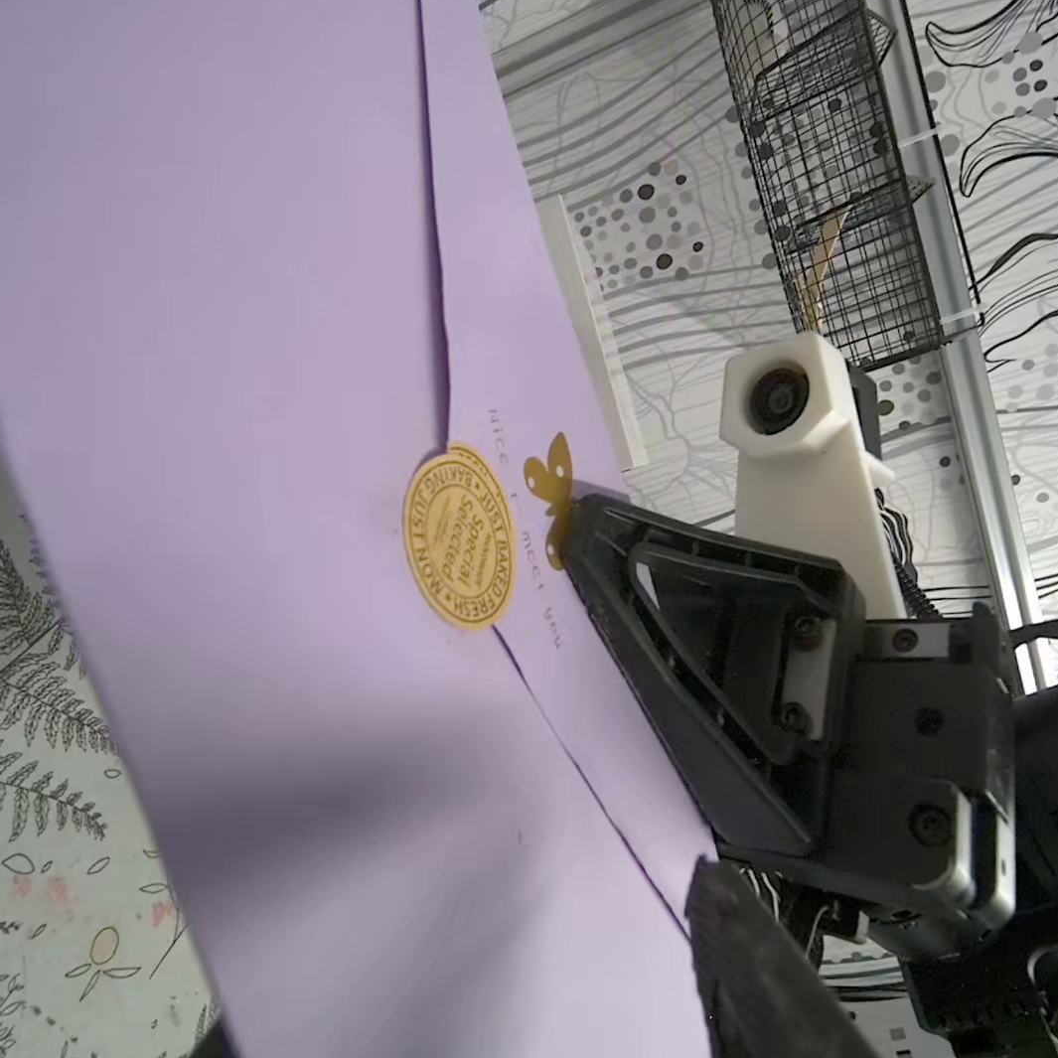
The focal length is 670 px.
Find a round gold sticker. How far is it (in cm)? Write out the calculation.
Position in the image: (461, 550)
Endpoints: (439, 454), (482, 628)
Size in the image = √((482 - 439)² + (628 - 454)²) = 179 px
True size ≈ 2.7 cm
Depth = focal length · true size / size in the image = 670 · 2.7 / 179 = 10.1 cm
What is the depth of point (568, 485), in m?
0.137
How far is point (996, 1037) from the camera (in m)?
0.217
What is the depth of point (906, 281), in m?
0.602
